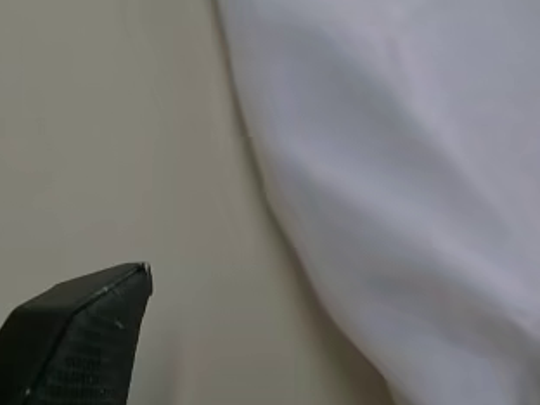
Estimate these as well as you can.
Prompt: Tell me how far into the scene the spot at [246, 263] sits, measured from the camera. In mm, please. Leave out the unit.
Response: 139

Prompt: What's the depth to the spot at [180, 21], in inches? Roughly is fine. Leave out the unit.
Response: 6

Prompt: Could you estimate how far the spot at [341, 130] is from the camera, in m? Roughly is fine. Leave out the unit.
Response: 0.14

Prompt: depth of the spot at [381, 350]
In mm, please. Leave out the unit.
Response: 127

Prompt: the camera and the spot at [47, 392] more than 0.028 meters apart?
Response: Yes

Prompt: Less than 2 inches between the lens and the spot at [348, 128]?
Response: No

